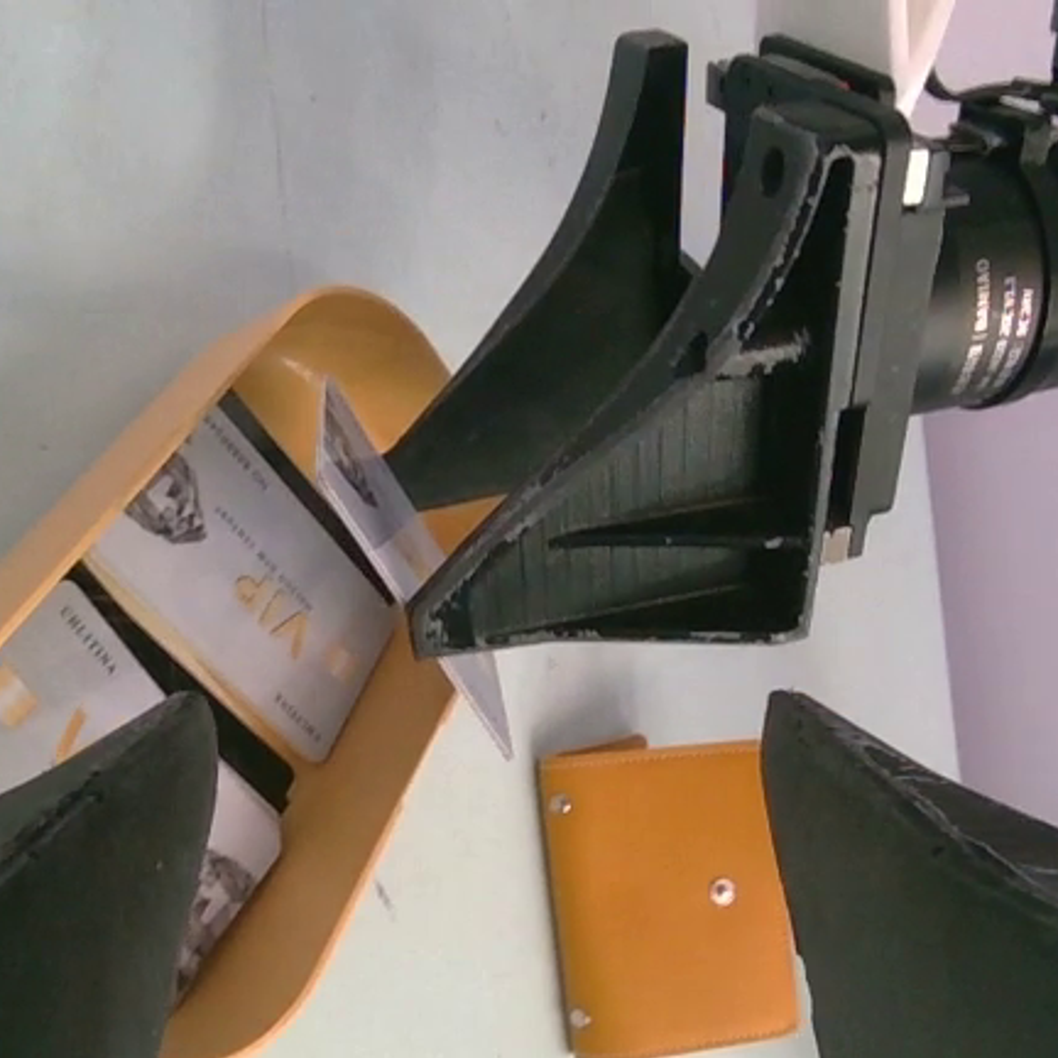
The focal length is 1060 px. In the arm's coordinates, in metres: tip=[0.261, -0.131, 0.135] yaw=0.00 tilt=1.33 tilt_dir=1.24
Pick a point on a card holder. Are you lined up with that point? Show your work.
Card holder: at (677, 944)
Where the gripper would land, going straight down: (17, 780)
Offset right in the image ≈ 0.223 m
Offset up in the image ≈ -0.040 m
Image right, in the arm's axes = (cos(yaw), sin(yaw)) = (cos(0.00), sin(0.00)) = (1.000, 0.000)
Image up, in the arm's axes = (-sin(yaw), cos(yaw)) = (0.000, 1.000)
Move = offset right · image right + offset up · image up = 0.223 · (1.000, 0.000) + (-0.040) · (0.000, 1.000) = (0.223, -0.040) m
New position = tip + move = (0.261, -0.131) + (0.223, -0.040) = (0.484, -0.171) m
Distance to move = √(0.223² + (-0.040)²) = 0.227 m
Lined up (within 0.02 m)? 0.227 ≥ 0.02, so no
